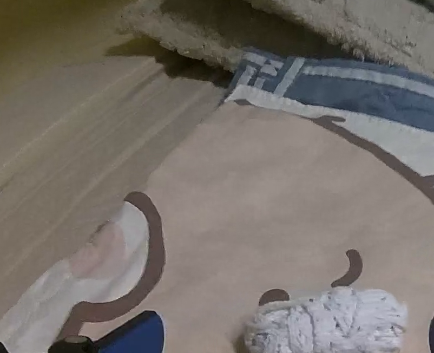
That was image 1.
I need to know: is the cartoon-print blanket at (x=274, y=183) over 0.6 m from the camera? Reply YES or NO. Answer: NO
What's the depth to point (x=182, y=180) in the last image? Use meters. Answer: 0.29
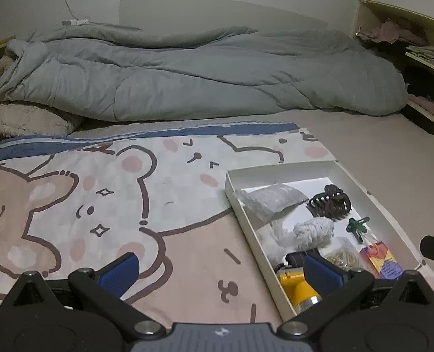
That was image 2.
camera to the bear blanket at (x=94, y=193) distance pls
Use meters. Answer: 0.46
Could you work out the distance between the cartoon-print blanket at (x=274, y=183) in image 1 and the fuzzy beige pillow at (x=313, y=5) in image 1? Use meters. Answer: 0.21
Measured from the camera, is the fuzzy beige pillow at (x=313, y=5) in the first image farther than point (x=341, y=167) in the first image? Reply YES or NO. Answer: YES
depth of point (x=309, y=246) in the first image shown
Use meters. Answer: 0.26
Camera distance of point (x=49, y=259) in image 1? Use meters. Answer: 0.29
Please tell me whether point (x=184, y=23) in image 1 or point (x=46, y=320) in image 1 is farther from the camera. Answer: point (x=184, y=23) in image 1
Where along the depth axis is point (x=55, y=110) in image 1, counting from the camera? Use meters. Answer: 0.45
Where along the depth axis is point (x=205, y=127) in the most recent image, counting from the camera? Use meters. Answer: 0.68
